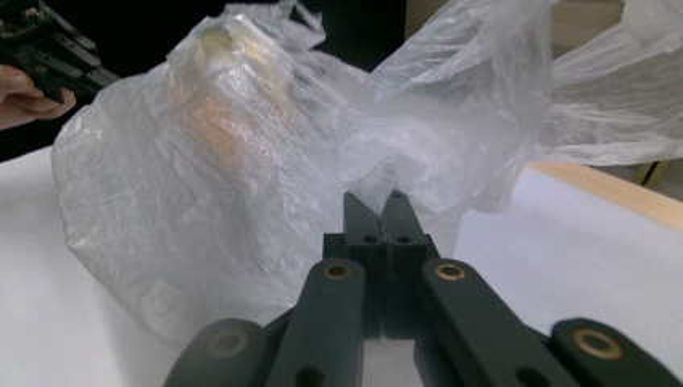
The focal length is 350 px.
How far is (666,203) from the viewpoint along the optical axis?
1.038ft

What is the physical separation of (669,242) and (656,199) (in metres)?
0.076

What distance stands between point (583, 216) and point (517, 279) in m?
0.099

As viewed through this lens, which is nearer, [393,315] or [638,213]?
[393,315]

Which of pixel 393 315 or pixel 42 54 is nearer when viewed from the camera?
pixel 393 315

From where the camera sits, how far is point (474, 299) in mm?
63

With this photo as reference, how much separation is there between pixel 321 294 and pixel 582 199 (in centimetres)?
33.7

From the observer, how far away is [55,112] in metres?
0.352

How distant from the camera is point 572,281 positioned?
0.825ft

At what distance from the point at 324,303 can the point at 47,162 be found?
1.921 ft

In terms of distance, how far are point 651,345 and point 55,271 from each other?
46.1 centimetres

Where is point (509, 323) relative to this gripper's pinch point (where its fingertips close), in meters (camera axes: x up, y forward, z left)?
(-0.015, -0.056, -0.019)

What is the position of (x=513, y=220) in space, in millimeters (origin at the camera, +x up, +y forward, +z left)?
(-24, 305, -151)

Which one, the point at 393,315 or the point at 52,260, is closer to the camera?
the point at 393,315

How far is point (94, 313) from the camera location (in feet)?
0.901

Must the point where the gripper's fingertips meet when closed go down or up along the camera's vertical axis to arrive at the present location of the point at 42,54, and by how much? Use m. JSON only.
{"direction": "up", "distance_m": 0.123}

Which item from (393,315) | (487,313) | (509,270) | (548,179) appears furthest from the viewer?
(548,179)

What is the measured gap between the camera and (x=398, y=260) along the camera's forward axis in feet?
0.262

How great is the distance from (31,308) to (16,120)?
197 millimetres

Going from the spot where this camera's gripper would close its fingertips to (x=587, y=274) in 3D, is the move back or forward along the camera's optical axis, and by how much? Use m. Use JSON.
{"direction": "forward", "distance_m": 0.142}

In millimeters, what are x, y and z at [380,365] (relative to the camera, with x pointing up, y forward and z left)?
(-109, 221, -25)

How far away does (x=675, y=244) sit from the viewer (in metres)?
0.266

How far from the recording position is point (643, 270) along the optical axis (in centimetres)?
25.2

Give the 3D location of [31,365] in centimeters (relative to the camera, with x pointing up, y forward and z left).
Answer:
(-12.2, 24.7, 21.9)

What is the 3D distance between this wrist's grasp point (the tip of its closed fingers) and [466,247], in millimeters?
202

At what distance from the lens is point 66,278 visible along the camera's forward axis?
30.8 centimetres

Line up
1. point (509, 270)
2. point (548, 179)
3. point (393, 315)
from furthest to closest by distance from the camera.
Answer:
point (548, 179) → point (509, 270) → point (393, 315)
